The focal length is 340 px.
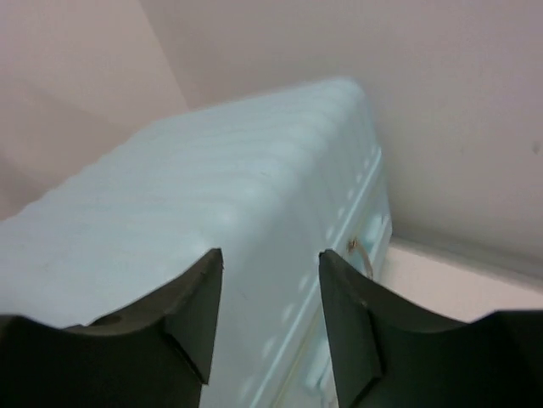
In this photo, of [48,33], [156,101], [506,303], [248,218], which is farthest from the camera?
[156,101]

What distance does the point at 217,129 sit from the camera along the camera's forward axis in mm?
414

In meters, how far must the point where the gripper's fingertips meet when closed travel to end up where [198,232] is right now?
0.090

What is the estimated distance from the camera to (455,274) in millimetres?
416

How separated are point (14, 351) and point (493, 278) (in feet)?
1.536

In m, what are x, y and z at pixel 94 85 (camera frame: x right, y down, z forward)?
(-0.403, -0.266, 0.749)

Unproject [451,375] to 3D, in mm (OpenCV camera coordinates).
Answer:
(25, 24, 46)

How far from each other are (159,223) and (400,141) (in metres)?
0.365

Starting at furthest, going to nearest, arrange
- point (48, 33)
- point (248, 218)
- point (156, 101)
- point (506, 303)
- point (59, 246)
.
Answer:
point (156, 101) → point (48, 33) → point (506, 303) → point (59, 246) → point (248, 218)

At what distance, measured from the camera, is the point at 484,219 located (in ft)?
1.443

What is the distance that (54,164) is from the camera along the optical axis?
73.1 centimetres

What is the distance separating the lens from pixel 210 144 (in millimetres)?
371

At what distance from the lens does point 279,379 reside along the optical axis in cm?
23.8

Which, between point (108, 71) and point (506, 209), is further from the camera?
point (108, 71)

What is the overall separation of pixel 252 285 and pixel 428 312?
158mm

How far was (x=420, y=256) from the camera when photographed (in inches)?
18.08

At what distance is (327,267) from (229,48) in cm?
62.7

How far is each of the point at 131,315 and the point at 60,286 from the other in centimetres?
18.7

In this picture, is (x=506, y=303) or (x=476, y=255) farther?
(x=476, y=255)

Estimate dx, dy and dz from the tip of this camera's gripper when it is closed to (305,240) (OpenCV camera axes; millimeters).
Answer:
(28, 8, 129)

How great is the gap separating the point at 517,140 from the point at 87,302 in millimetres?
437

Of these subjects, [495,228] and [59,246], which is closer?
[59,246]

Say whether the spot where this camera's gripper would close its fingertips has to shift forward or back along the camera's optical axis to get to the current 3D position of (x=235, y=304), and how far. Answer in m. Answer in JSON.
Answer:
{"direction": "forward", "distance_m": 0.063}

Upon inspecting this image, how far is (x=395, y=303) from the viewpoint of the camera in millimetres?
84

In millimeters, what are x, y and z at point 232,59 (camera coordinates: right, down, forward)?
(-82, -286, 663)

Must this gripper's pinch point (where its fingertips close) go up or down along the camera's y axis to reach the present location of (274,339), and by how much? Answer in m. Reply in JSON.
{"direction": "down", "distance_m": 0.076}

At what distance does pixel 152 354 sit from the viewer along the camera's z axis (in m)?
0.063
